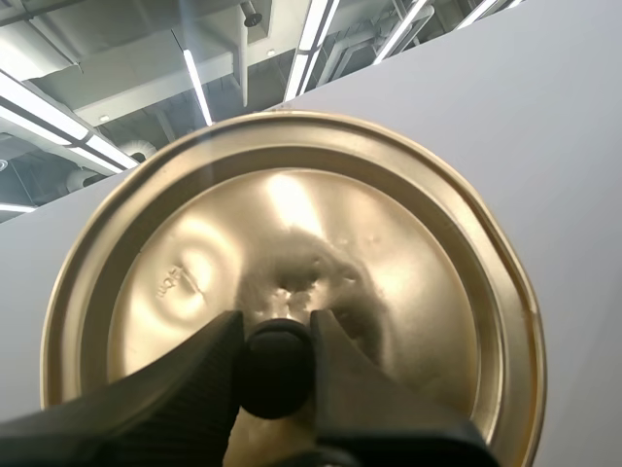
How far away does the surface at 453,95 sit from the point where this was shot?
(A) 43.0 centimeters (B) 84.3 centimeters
(A) 43.0 centimeters
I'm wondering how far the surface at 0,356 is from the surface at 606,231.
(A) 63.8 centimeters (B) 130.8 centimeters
(A) 63.8 centimeters
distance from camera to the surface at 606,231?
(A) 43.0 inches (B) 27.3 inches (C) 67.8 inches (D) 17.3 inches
(D) 17.3 inches
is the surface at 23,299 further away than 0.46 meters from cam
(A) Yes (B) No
(B) No
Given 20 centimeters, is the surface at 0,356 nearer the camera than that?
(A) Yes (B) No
(B) No
